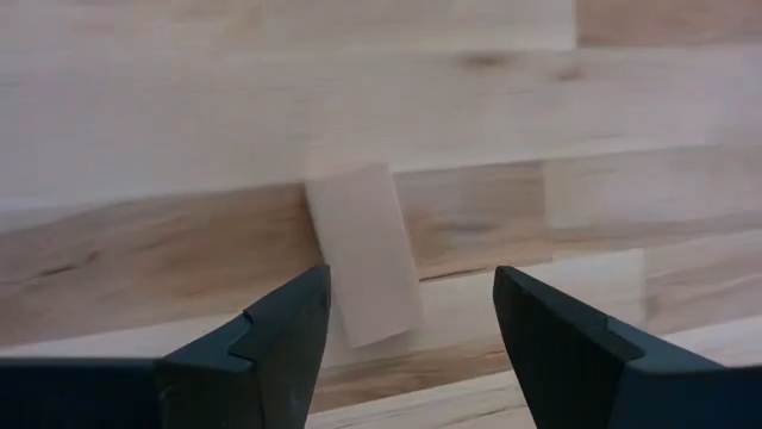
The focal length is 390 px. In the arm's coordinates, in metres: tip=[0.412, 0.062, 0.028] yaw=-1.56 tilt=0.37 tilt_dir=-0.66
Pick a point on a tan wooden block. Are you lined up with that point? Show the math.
Tan wooden block: pixel (362, 253)
Spot straight below the gripper: (390, 265)
Error right in the image: about -0.010 m
Error up in the image: about 0.005 m
Image right, in the arm's axes = (cos(yaw), sin(yaw)) = (cos(-1.56), sin(-1.56)) = (0.011, -1.000)
Image up, in the arm's axes = (-sin(yaw), cos(yaw)) = (1.000, 0.011)
Move = error right * image right + error up * image up = -0.010 * (0.011, -1.000) + 0.005 * (1.000, 0.011) = (0.005, 0.010) m
New position = tip + move = (0.412, 0.062) + (0.005, 0.010) = (0.417, 0.072) m
Distance to move = sqrt(0.005^2 + 0.010^2) = 0.011 m
Lined up (within 0.02 m)? 0.011 < 0.02, so yes
